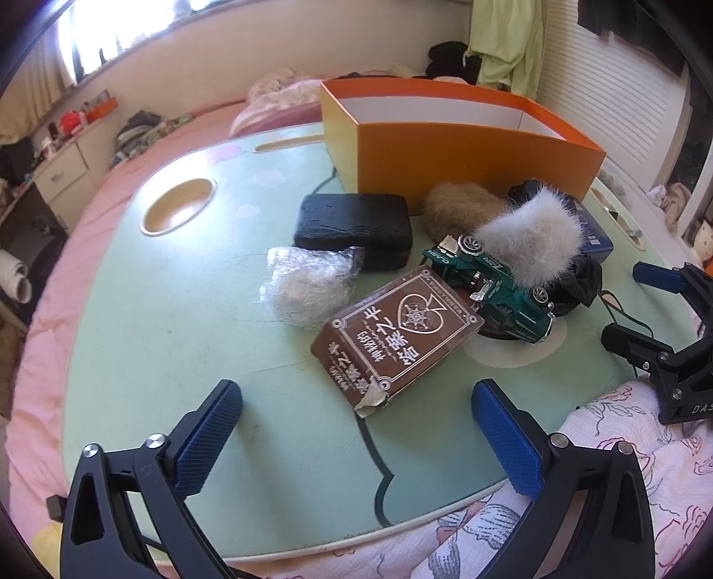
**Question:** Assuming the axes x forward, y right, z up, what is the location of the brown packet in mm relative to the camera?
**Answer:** (103, 12, -13)

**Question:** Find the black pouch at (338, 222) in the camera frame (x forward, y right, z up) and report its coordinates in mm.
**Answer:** (128, -9, 39)

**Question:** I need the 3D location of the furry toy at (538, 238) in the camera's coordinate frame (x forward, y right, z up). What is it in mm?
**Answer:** (89, 71, 25)

